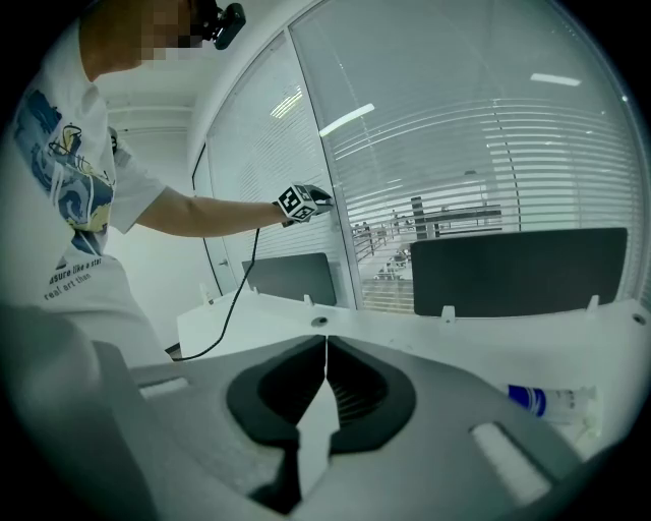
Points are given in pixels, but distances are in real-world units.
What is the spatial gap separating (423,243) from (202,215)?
55.8 centimetres

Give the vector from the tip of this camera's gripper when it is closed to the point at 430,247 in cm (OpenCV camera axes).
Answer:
(29.3, -8.4, 26.7)

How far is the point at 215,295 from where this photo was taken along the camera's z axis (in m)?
2.013

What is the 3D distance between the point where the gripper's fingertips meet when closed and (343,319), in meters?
0.497

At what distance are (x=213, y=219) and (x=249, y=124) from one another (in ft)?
2.761

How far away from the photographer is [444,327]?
1.214 feet

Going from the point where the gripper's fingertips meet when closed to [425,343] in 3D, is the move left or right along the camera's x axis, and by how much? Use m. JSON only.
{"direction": "right", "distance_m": 0.279}

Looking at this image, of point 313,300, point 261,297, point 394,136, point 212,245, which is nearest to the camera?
point 394,136

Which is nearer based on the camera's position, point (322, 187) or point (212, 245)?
point (322, 187)

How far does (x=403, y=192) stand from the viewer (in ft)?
1.350

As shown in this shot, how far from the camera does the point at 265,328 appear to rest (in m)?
0.607

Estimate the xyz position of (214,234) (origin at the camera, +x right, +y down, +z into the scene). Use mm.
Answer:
(-274, -60, 325)

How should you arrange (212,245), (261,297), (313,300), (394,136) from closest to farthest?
1. (394,136)
2. (313,300)
3. (261,297)
4. (212,245)

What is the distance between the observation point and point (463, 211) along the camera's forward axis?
0.325 metres

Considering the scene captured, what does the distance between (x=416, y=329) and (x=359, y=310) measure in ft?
0.762

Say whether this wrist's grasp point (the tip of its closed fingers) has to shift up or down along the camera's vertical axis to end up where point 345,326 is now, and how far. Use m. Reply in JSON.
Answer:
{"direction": "down", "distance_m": 0.186}

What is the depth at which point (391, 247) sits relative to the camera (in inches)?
18.67

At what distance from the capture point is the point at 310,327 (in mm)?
559

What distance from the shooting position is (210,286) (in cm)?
198.0

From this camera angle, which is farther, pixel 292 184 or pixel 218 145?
pixel 218 145

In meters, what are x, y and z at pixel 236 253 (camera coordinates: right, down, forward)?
(-0.735, -0.042, 1.155)

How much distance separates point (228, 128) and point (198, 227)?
3.833ft

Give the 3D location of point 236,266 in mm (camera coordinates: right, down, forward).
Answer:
(-777, 61, 1222)

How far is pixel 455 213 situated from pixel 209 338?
3.489ft

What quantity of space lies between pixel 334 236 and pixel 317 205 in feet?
0.482

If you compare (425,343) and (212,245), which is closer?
(425,343)

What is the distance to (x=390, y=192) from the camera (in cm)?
43.5
